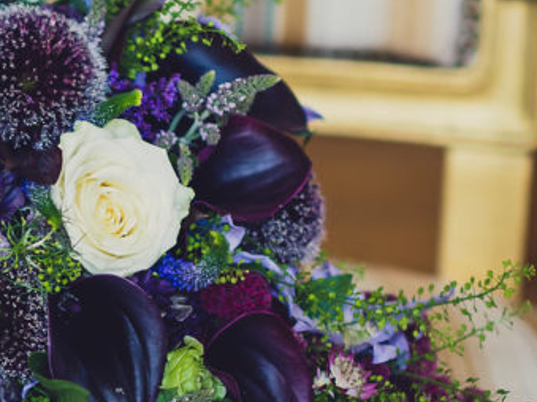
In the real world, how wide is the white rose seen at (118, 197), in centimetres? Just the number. 6
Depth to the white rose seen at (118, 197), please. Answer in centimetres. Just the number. 89
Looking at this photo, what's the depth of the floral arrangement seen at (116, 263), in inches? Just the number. 35
